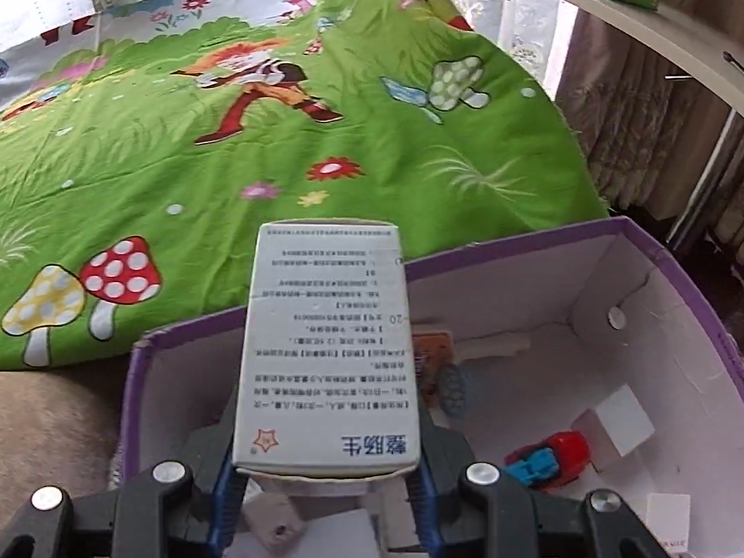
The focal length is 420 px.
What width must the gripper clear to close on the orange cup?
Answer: not visible
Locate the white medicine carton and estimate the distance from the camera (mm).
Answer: column 328, row 350, 94 mm
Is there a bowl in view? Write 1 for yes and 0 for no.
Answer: 0
